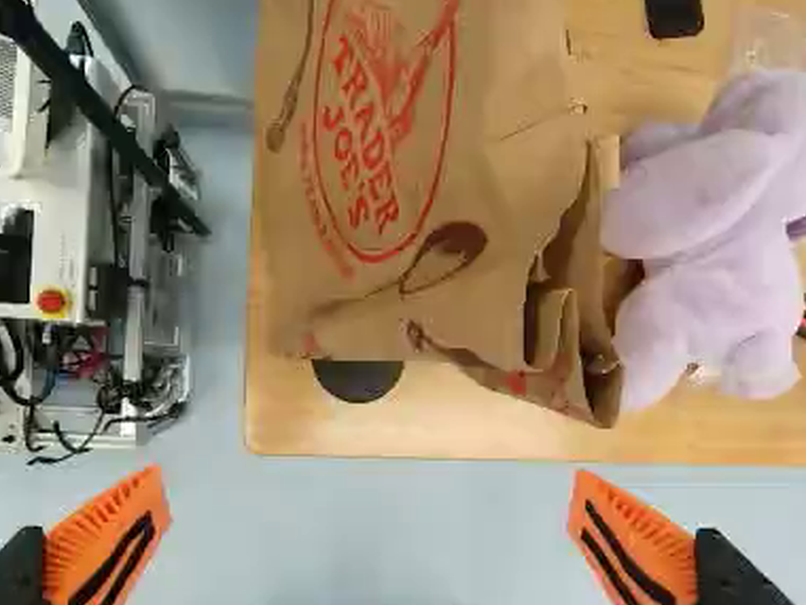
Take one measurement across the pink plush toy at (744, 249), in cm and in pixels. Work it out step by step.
Actual size ~ 28.3 cm
Endpoints: (729, 83), (759, 398)
Size in the image = sqrt((759 - 729)**2 + (398 - 83)**2) = 316 px
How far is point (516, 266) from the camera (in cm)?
19.6
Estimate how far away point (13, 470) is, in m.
1.14
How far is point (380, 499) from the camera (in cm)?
124.0
